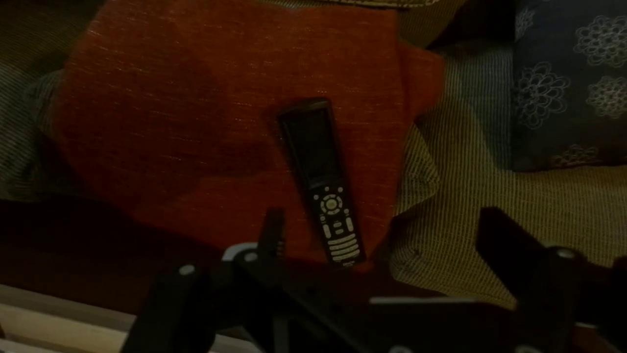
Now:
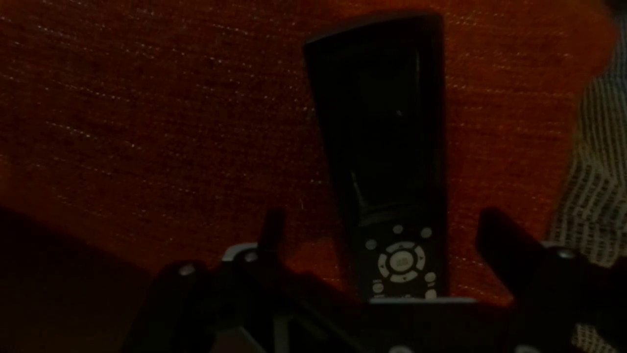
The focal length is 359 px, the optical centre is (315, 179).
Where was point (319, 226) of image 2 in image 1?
[293, 192]
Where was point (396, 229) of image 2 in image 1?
[326, 189]
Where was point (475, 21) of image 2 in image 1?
[357, 90]
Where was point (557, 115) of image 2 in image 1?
[394, 132]
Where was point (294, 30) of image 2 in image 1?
[273, 101]
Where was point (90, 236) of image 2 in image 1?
[175, 212]
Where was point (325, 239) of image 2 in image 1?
[296, 199]
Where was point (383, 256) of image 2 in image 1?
[322, 202]
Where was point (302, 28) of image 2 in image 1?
[277, 100]
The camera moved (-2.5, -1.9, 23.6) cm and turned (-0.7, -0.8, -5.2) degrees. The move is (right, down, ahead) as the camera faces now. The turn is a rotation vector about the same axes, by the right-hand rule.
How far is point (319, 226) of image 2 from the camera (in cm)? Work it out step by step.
Same point in image 1: (293, 192)
Lens distortion: small
Without the rotation = (293, 192) rotated by (0.7, 0.8, 5.2) degrees = (297, 186)
Parallax in y = 186 - 226 = -40 px
Pixels from centre = 186 - 179 = 7 px
Depth = (focal length * move down - pixels from centre * move ahead) / parallax = (359 * (-1.9) - 7 * 23.6) / (-40) = (-682.1 - 165.2) / (-40) = -847.3 / (-40) = 21.2 cm
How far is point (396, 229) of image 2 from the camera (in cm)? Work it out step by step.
Same point in image 1: (326, 189)
Lens distortion: small
Without the rotation = (326, 189) rotated by (0.7, 0.8, 5.2) degrees = (330, 186)
Parallax in x = 330 - 396 = -66 px
Pixels from centre = 330 - 315 = 15 px
Depth = (focal length * move right - pixels from centre * move ahead) / parallax = (359 * (-2.5) - 15 * 23.6) / (-66) = (-897.5 - 354) / (-66) = -1251.5 / (-66) = 19.0 cm
